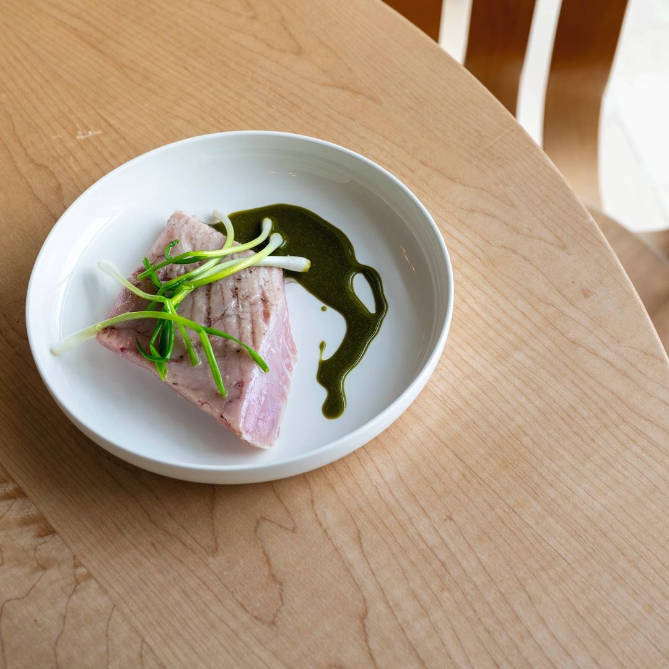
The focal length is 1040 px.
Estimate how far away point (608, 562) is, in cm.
42.6
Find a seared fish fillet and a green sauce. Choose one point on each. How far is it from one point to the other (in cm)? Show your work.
Seared fish fillet: pixel (228, 314), depth ≈ 47.8 cm
Green sauce: pixel (323, 286), depth ≈ 50.3 cm
Gap in the image plane ≈ 4.6 cm
Depth gap = 50.3 − 47.8 = 2.5 cm
Distance = √(gap in the image plane² + depth gap²) = √(4.6² + 2.5²) = 5.2 cm
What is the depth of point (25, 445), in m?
0.46
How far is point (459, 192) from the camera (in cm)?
53.1
